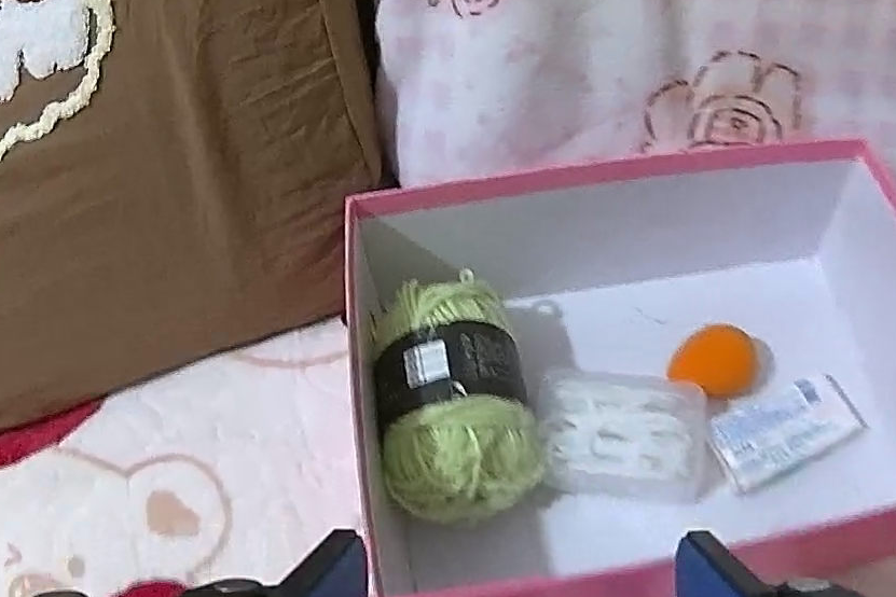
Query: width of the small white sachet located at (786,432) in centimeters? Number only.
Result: 4.3
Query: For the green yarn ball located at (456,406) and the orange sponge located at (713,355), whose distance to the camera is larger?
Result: orange sponge
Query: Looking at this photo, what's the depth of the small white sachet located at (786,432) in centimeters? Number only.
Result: 41.1
